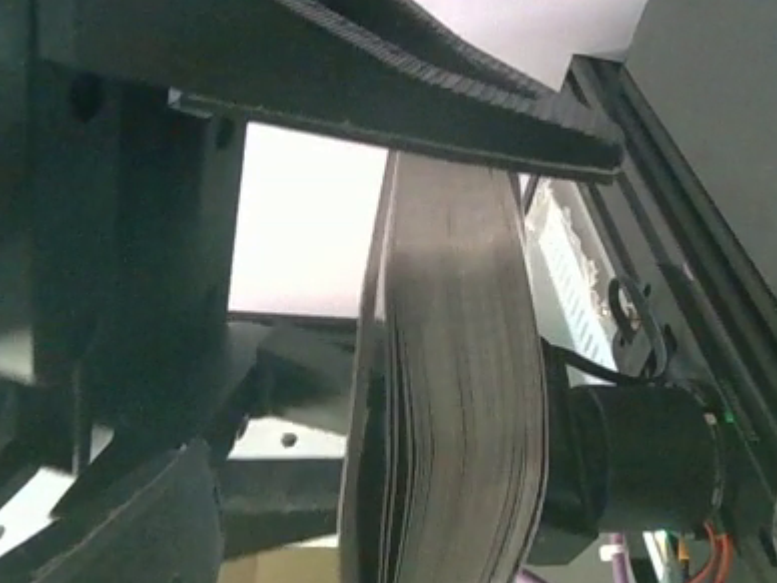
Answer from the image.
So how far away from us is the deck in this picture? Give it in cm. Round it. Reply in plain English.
The camera is separated from the deck by 9 centimeters.
